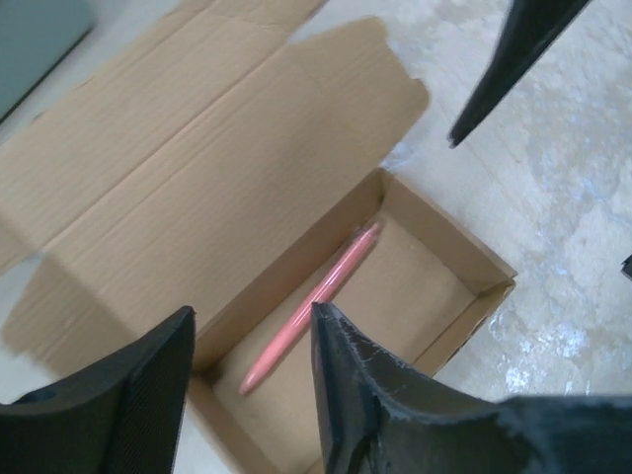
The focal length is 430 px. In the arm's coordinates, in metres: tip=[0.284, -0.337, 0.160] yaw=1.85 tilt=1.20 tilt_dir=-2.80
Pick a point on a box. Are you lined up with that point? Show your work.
Box: at (189, 185)
Spot straight below the gripper: (298, 351)
Gap right in the image: about -0.049 m
Gap up in the image: about 0.079 m
Image right, in the arm's axes = (cos(yaw), sin(yaw)) = (cos(1.85), sin(1.85)) = (-0.276, 0.961)
Image up, in the arm's axes = (-sin(yaw), cos(yaw)) = (-0.961, -0.276)
Move = gap right * image right + gap up * image up = -0.049 * (-0.276, 0.961) + 0.079 * (-0.961, -0.276) = (-0.062, -0.069) m
New position = tip + move = (0.284, -0.337) + (-0.062, -0.069) = (0.222, -0.406) m
Length of the move = sqrt((-0.062)^2 + (-0.069)^2) = 0.093 m
Lined up (within 0.02 m)? 0.093 >= 0.02, so no
